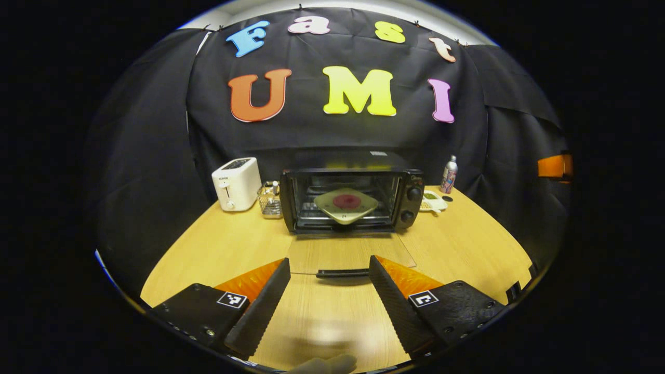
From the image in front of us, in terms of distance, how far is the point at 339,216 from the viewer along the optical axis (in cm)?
36.7

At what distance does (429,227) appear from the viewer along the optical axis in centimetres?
40.2

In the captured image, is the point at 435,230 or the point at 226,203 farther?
the point at 226,203

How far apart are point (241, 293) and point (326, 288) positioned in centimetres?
22.9

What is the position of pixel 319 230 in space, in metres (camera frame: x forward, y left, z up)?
(0.383, 0.029, -0.108)

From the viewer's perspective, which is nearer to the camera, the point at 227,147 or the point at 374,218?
the point at 374,218

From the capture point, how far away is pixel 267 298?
8.1 cm

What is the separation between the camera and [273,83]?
0.548 meters

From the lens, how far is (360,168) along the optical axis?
33.3cm

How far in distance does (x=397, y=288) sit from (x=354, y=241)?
29.6cm

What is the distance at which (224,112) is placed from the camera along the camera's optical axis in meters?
0.553

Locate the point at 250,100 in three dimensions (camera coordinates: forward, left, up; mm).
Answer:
(562, 353, 445)

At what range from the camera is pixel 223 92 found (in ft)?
1.667

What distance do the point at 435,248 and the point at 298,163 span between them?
410mm

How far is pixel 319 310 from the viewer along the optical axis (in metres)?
0.211

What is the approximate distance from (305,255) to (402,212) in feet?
0.814

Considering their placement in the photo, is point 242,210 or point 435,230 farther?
point 242,210

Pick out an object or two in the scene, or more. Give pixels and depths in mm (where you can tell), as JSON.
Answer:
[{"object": "wooden table", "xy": [234, 244], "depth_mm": 346}, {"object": "white toaster", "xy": [236, 183], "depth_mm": 434}, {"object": "small wire basket", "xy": [269, 198]}, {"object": "door handle", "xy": [343, 273], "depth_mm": 269}, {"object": "black electric oven", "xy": [350, 197], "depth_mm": 441}]
